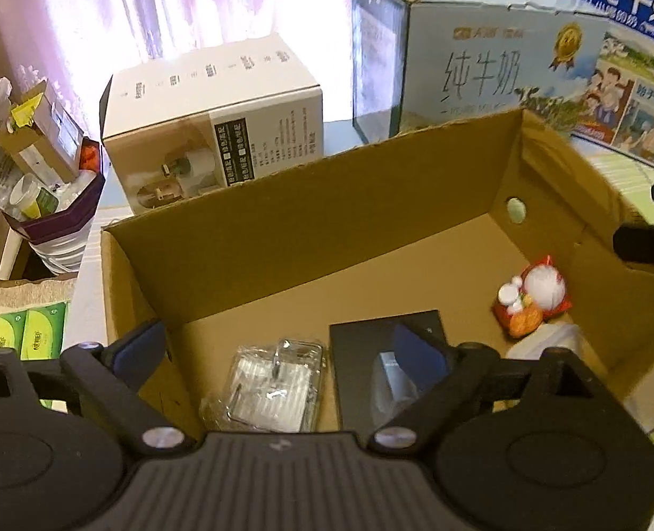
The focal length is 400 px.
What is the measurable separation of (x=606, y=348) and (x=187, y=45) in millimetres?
1261

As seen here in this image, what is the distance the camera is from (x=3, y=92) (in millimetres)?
611

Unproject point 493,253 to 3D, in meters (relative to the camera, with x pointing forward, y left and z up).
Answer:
(0.355, -0.159, 0.008)

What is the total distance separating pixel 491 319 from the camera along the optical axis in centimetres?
31.5

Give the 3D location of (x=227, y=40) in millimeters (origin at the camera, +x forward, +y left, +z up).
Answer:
(1074, 299, 706)

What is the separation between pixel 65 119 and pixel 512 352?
0.936 meters

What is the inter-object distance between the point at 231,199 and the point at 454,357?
0.168 meters

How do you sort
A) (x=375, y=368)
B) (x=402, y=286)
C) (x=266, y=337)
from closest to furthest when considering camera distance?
1. (x=375, y=368)
2. (x=266, y=337)
3. (x=402, y=286)

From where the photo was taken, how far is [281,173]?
231mm

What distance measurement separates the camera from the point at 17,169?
662 mm

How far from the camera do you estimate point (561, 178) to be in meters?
0.269

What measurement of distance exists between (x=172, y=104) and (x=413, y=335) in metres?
0.257

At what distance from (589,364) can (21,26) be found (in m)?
1.552

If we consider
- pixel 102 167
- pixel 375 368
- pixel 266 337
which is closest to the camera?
pixel 375 368

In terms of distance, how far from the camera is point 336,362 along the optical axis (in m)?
0.247

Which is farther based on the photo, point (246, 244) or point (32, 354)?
point (32, 354)

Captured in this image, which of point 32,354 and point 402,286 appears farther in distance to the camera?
point 32,354

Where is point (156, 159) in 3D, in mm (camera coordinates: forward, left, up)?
(283, 133, 82)

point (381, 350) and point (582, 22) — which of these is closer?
point (381, 350)

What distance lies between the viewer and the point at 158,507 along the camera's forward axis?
44mm

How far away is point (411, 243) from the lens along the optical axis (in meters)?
0.359

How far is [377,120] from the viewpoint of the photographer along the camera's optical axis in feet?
1.255

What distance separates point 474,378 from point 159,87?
323mm
